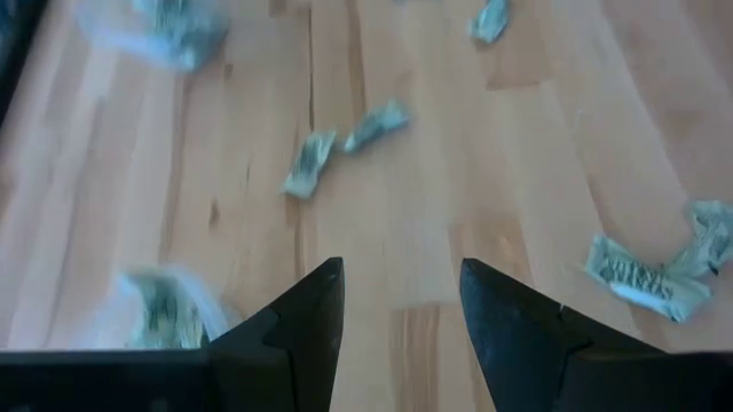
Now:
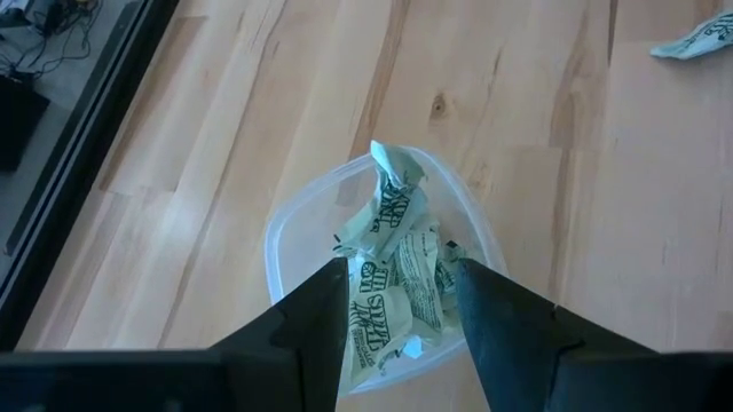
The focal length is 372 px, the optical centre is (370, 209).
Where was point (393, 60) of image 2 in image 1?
[178, 184]
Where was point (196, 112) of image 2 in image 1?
[20, 263]
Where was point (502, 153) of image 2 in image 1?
[258, 239]
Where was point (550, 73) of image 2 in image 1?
[281, 174]
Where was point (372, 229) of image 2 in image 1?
[150, 328]
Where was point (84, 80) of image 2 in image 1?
out of view
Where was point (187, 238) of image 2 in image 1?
hidden
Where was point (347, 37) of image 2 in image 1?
[142, 172]
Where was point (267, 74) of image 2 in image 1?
[81, 216]
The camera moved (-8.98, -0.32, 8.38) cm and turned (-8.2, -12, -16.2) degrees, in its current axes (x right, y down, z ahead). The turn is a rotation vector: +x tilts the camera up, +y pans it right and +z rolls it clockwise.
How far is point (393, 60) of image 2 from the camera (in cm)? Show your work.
Match in image 1: (178, 184)
Lens distortion: small
With the camera's turn undone = (178, 184) rotated by (8.2, 12, 16.2) degrees = (284, 94)
Parallax in x = 284 - 393 = -109 px
Pixels from centre = 284 - 370 = -86 px
Depth = (focal length × move right - pixels from centre × move ahead) / parallax = (372 × (-8.98) - (-86) × 8.38) / (-109) = (-3340.56 - (-720.68)) / (-109) = -2619.88 / (-109) = 24.0 cm
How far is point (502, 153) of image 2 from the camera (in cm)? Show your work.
Match in image 1: (258, 239)
Lens distortion: small
With the camera's turn undone = (258, 239) rotated by (8.2, 12, 16.2) degrees = (342, 165)
Parallax in x = 342 - 502 = -160 px
Pixels from centre = 342 - 370 = -28 px
Depth = (focal length × move right - pixels from centre × move ahead) / parallax = (372 × (-8.98) - (-28) × 8.38) / (-160) = (-3340.56 - (-234.64)) / (-160) = -3105.92 / (-160) = 19.4 cm
